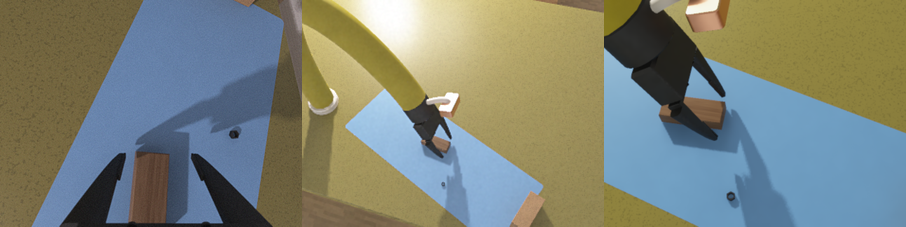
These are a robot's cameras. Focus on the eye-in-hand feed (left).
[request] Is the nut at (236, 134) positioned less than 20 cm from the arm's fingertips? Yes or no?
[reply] yes
